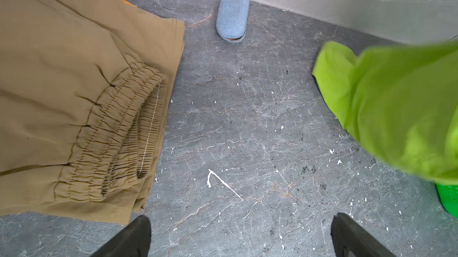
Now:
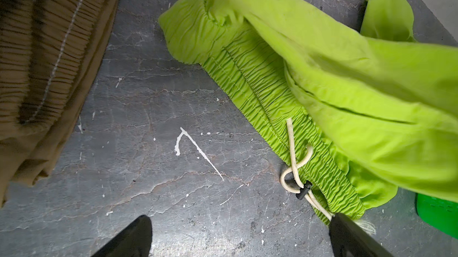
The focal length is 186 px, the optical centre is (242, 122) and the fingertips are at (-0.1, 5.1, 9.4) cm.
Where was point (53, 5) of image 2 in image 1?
[143, 121]
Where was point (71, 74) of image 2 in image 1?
[151, 151]
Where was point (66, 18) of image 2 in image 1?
[148, 125]
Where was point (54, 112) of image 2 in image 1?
[147, 171]
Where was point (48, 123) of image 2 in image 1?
[145, 177]
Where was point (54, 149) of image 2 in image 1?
[146, 192]
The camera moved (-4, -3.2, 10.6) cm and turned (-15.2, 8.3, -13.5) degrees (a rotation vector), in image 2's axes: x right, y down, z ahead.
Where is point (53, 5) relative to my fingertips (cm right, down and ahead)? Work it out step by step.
Same point in image 1: (143, 121)
Lens distortion: small
Without the rotation = (143, 121) rotated by (15.2, -8.3, 13.5) degrees = (108, 37)
Shift in x = 108 − 53 = 55 px
Pixels from centre = 108 − 242 = -134 px
Depth = (focal length × move right − pixels from centre × move ahead) ÷ shift = (186 × (-4) − (-134) × 10.6) ÷ 55 = (-744 − (-1420.4)) ÷ 55 = 676.4 ÷ 55 = 12.3 cm
Right of the camera ≈ -12.6 cm
Down from the camera ≈ -7.3 cm
Offset = (right, down, depth) − fingertips = (-12.6, -7.3, 12.3) − (-0.1, 5.1, 9.4) = (-12.5, -12.4, 2.9) cm
If I closed now, would that point be between the fingertips? no
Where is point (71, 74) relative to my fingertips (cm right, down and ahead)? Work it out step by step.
Same point in image 1: (151, 151)
Lens distortion: small
Without the rotation = (151, 151) rotated by (15.2, -8.3, 13.5) degrees = (115, 74)
Shift in x = 115 − 71 = 44 px
Pixels from centre = 115 − 242 = -127 px
Depth = (focal length × move right − pixels from centre × move ahead) ÷ shift = (186 × (-4) − (-127) × 10.6) ÷ 44 = (-744 − (-1346.2)) ÷ 44 = 602.2 ÷ 44 = 13.7 cm
Right of the camera ≈ -12.6 cm
Down from the camera ≈ -3.3 cm
Offset = (right, down, depth) − fingertips = (-12.6, -3.3, 13.7) − (-0.1, 5.1, 9.4) = (-12.5, -8.4, 4.3) cm
If I closed now, would that point be between the fingertips? no
